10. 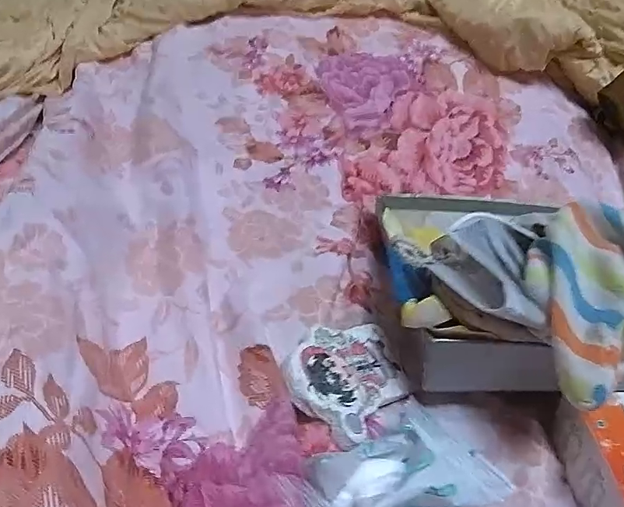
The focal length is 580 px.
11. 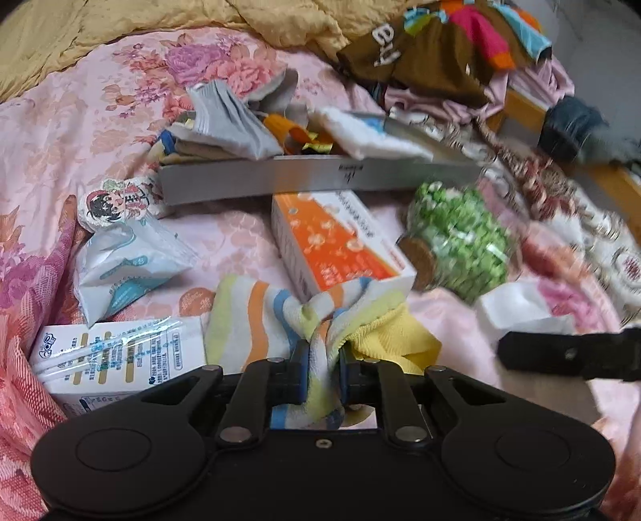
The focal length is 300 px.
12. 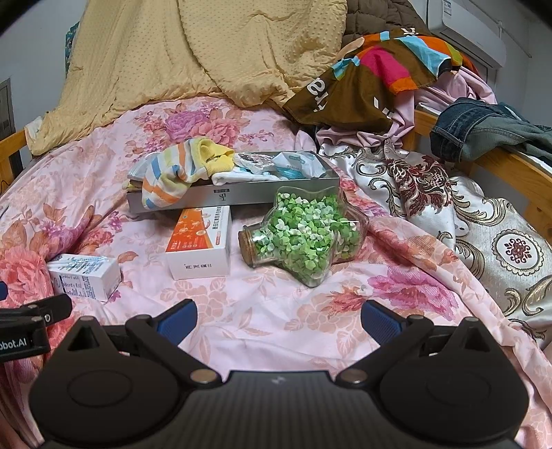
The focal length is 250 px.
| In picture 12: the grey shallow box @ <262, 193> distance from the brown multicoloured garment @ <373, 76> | 438 mm |
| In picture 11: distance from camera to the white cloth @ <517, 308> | 121 mm |
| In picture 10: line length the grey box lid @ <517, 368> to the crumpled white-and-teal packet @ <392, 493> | 126 mm |
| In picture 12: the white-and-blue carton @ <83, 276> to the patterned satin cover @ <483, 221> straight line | 535 mm |
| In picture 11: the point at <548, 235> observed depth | 312 mm |
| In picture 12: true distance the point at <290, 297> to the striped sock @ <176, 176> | 227 mm |
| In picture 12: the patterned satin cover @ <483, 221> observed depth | 279 mm |
